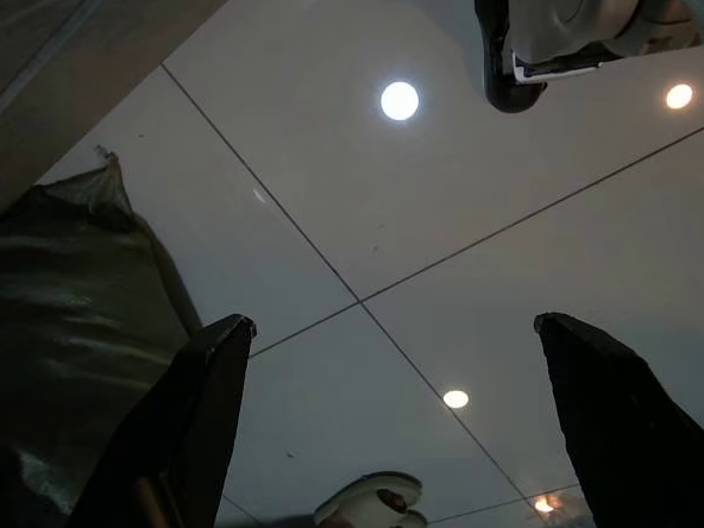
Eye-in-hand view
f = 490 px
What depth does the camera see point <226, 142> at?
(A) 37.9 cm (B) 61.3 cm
B
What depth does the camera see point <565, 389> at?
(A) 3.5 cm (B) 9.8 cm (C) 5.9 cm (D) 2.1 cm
B
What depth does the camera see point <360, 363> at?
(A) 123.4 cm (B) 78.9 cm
B
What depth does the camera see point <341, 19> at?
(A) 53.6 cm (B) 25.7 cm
A
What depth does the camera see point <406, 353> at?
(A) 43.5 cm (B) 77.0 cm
B
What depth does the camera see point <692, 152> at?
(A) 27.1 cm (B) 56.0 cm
B
